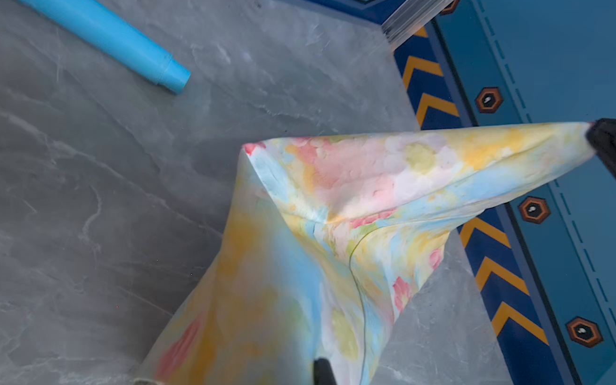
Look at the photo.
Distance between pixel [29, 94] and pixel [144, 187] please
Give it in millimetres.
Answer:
102 mm
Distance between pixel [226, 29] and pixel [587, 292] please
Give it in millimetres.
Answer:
648 mm
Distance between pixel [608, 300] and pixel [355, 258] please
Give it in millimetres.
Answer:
527 mm
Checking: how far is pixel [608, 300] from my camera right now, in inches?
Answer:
19.0 in
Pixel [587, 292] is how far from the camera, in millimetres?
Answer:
499 mm
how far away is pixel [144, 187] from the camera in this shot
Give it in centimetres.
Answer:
27.5 cm
